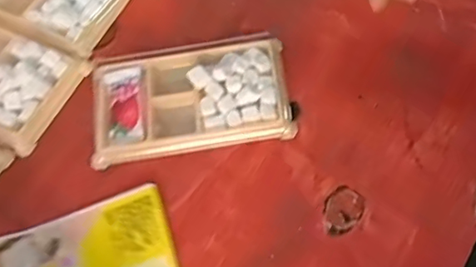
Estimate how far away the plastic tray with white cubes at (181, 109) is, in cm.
38.5
